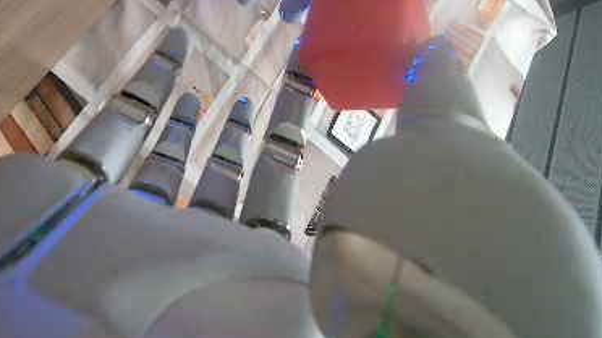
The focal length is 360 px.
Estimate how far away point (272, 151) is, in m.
0.140
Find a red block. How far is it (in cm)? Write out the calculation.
Pixel: (364, 28)
Opposite edges: (300, 52), (429, 25)
Apparent size = √((429 − 300)² + (52 − 25)²) = 132 px
Actual size ≈ 4.5 cm
Depth = focal length × actual size ÷ apparent size = 360 × 4.5 ÷ 132 = 12.3 cm
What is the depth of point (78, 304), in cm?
5.3
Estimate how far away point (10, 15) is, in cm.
32.9
